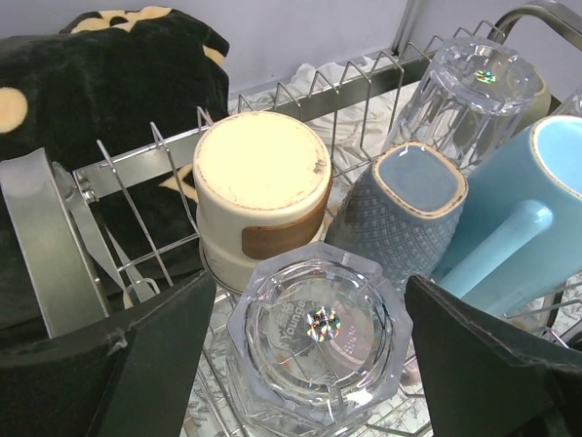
Spatially speaking, is the gripper on the right-hand side of the light blue cup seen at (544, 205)? Return JSON. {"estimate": false}
In this view, are the fingertips located to the right of the mug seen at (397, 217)? Return JSON. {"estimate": false}
